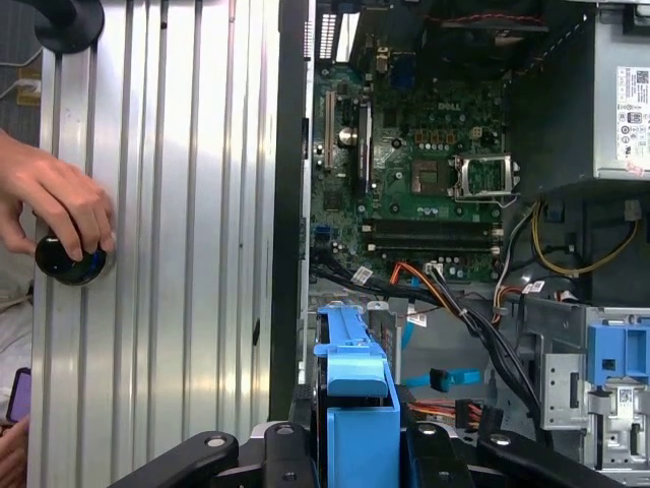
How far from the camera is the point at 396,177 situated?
457mm

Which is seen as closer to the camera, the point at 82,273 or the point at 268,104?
the point at 82,273

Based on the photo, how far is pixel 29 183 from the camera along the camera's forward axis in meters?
0.391

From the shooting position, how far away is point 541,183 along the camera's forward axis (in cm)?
39.7

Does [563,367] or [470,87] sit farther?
[470,87]

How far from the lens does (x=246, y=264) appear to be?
472 millimetres

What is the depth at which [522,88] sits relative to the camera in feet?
1.441

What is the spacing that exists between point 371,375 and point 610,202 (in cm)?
43.9

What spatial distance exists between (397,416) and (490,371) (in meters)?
0.349

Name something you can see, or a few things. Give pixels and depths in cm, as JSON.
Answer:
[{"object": "black knob", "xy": [66, 259], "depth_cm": 40.9}, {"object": "blue bracket", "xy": [354, 371], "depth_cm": 11.8}]

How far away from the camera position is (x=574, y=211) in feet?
1.564

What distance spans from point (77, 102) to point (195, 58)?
146 mm

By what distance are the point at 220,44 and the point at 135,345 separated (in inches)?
14.47

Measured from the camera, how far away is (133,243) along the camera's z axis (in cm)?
46.6

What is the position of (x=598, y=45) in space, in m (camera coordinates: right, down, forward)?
(0.228, -0.167, 0.328)

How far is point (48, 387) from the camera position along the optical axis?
45.7cm

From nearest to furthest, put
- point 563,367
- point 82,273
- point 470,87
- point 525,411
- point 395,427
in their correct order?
point 395,427, point 563,367, point 525,411, point 82,273, point 470,87

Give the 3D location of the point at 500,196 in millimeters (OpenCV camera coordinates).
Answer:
(201, -59, 454)
